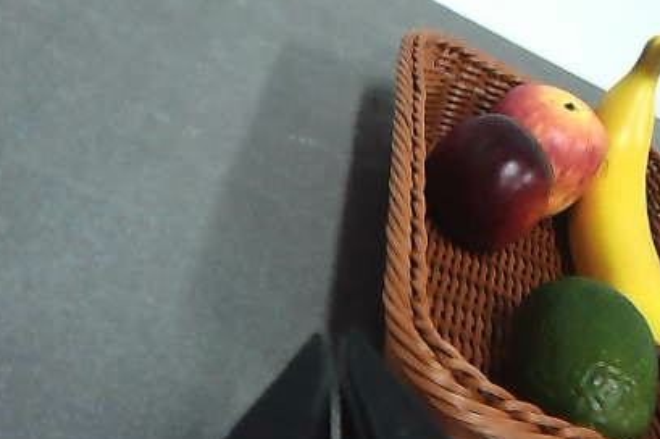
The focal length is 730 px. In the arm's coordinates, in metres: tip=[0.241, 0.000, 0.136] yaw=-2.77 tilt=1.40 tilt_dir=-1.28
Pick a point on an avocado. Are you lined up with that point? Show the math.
Avocado: pixel (584, 359)
Spot straight below the gripper: below the image
Gap right in the image ~ 0.128 m
Gap up in the image ~ 0.107 m
Image right, in the arm's axes = (cos(yaw), sin(yaw)) = (cos(-2.77), sin(-2.77)) = (-0.932, -0.363)
Image up, in the arm's axes = (-sin(yaw), cos(yaw)) = (0.363, -0.932)
Move = gap right * image right + gap up * image up = 0.128 * (-0.932, -0.363) + 0.107 * (0.363, -0.932) = (-0.080, -0.146) m
Target = tip + move = (0.241, 0.000) + (-0.080, -0.146) = (0.161, -0.146) m
Distance to move = sqrt((-0.080)**2 + (-0.146)**2) = 0.166 m
Lined up (within 0.02 m)? 0.166 >= 0.02, so no
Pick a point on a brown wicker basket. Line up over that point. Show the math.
Brown wicker basket: pixel (454, 325)
Spot straight below the gripper: below the image
Gap right in the image ~ 0.104 m
Gap up in the image ~ 0.154 m
Image right, in the arm's axes = (cos(yaw), sin(yaw)) = (cos(-2.77), sin(-2.77)) = (-0.932, -0.363)
Image up, in the arm's axes = (-sin(yaw), cos(yaw)) = (0.363, -0.932)
Move = gap right * image right + gap up * image up = 0.104 * (-0.932, -0.363) + 0.154 * (0.363, -0.932) = (-0.041, -0.181) m
Target = tip + move = (0.241, 0.000) + (-0.041, -0.181) = (0.200, -0.181) m
Distance to move = sqrt((-0.041)**2 + (-0.181)**2) = 0.186 m
Lined up to begin with (within 0.02 m)? 0.186 >= 0.02, so no
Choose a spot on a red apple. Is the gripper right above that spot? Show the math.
Red apple: pixel (560, 133)
Spot straight below the gripper: below the image
Gap right in the image ~ 0.146 m
Gap up in the image ~ 0.256 m
Image right, in the arm's axes = (cos(yaw), sin(yaw)) = (cos(-2.77), sin(-2.77)) = (-0.932, -0.363)
Image up, in the arm's axes = (-sin(yaw), cos(yaw)) = (0.363, -0.932)
Move = gap right * image right + gap up * image up = 0.146 * (-0.932, -0.363) + 0.256 * (0.363, -0.932) = (-0.043, -0.292) m
Target = tip + move = (0.241, 0.000) + (-0.043, -0.292) = (0.198, -0.292) m
Distance to move = sqrt((-0.043)**2 + (-0.292)**2) = 0.295 m
Lined up (within 0.02 m)? 0.295 >= 0.02, so no
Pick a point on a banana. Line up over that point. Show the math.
Banana: pixel (620, 188)
Spot straight below the gripper: below the image
Gap right in the image ~ 0.195 m
Gap up in the image ~ 0.256 m
Image right, in the arm's axes = (cos(yaw), sin(yaw)) = (cos(-2.77), sin(-2.77)) = (-0.932, -0.363)
Image up, in the arm's axes = (-sin(yaw), cos(yaw)) = (0.363, -0.932)
Move = gap right * image right + gap up * image up = 0.195 * (-0.932, -0.363) + 0.256 * (0.363, -0.932) = (-0.089, -0.309) m
Target = tip + move = (0.241, 0.000) + (-0.089, -0.309) = (0.152, -0.309) m
Distance to move = sqrt((-0.089)**2 + (-0.309)**2) = 0.322 m
Lined up to begin with (within 0.02 m)? 0.322 >= 0.02, so no
